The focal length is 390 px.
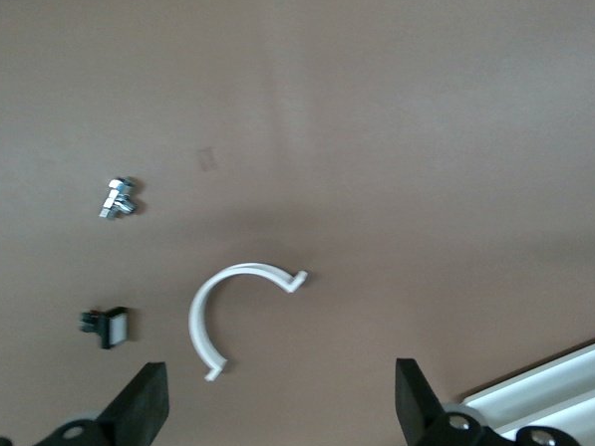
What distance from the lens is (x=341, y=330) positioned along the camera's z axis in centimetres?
51.3

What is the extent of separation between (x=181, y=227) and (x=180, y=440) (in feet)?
1.05

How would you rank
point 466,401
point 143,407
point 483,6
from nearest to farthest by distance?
1. point 143,407
2. point 483,6
3. point 466,401

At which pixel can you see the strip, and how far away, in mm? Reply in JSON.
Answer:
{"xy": [199, 315], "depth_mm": 523}

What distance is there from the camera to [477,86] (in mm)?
445

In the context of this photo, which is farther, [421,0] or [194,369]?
[194,369]

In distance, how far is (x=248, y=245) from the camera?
51.0 centimetres

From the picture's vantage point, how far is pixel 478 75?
44.2 centimetres

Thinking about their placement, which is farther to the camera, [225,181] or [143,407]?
[225,181]

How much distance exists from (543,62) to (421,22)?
14.8 cm

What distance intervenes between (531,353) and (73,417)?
66.1 cm

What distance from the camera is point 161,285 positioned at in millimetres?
535

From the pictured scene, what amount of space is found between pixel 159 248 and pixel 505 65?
0.49 meters

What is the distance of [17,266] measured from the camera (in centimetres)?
55.9

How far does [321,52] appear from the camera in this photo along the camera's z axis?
461mm

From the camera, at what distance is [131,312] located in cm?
54.8

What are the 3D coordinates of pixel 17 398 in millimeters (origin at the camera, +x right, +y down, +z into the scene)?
(-425, 267, 595)

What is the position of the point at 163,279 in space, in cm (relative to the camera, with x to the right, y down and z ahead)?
(-18.3, 7.7, 53.4)
